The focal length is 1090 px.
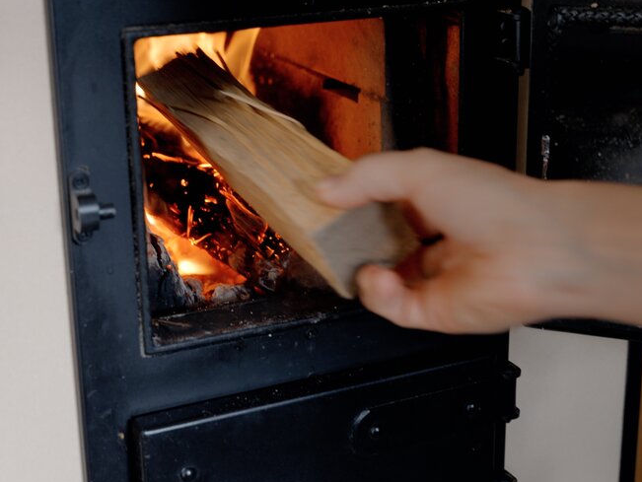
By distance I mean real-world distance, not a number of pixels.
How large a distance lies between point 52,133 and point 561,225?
1.61ft

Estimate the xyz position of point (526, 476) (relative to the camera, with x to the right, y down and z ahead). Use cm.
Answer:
(27, 31, 145)

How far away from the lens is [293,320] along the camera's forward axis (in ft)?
3.61

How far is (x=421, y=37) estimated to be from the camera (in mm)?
1182

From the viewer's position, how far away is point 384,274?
36.1 inches

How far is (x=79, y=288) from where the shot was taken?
1.01 meters

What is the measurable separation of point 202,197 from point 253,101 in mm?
170

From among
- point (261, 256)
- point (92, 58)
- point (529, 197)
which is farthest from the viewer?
point (261, 256)

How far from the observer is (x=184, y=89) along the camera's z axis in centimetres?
115

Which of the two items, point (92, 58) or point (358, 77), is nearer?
point (92, 58)

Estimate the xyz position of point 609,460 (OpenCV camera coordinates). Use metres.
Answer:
(0.39, 0.30, 1.49)

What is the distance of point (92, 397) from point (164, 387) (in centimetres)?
7

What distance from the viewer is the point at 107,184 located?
992 mm

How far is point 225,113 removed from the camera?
1.13 meters

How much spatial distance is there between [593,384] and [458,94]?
19.5 inches

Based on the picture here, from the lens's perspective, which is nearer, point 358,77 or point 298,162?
point 298,162

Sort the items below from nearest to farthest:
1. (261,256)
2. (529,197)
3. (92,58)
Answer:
1. (529,197)
2. (92,58)
3. (261,256)

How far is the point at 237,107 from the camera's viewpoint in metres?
1.15

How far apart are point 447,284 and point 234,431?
0.35m

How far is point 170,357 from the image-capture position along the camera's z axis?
3.47ft

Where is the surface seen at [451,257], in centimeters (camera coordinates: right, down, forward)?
(11, 1, 89)

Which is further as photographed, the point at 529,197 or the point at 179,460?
the point at 179,460

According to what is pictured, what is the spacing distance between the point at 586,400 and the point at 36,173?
31.4 inches
